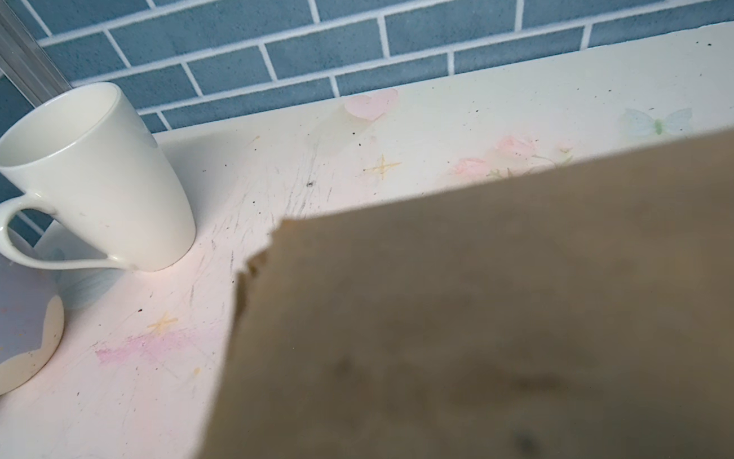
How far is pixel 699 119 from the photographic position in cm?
27.4

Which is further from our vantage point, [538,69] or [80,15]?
[80,15]

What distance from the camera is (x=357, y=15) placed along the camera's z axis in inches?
15.94

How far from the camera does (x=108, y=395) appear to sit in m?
0.23

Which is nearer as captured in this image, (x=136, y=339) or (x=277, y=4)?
(x=136, y=339)

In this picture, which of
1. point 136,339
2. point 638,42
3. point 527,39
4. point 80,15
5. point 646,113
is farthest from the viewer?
point 80,15

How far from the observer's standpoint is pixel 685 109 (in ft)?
0.93

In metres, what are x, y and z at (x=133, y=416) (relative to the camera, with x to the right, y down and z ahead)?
(-0.140, 0.105, 0.214)

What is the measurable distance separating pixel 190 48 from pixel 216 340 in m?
0.33

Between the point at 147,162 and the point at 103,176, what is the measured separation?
0.03m

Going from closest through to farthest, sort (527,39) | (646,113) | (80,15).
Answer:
(646,113)
(527,39)
(80,15)

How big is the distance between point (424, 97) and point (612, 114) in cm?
15.4

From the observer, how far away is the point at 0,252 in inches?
8.49

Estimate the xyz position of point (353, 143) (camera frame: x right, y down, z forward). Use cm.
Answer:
(-1.2, -6.7, 35.3)

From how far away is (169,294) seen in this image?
0.28 m

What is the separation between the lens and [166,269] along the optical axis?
297 millimetres

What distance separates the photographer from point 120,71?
1.524 feet

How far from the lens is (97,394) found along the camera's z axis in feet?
0.76

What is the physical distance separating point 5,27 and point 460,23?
1.477 ft

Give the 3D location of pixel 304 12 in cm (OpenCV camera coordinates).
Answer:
(-6.0, -18.9, 40.8)

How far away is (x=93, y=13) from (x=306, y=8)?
217 millimetres

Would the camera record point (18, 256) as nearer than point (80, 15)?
Yes

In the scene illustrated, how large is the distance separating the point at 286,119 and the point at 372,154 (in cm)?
12.2
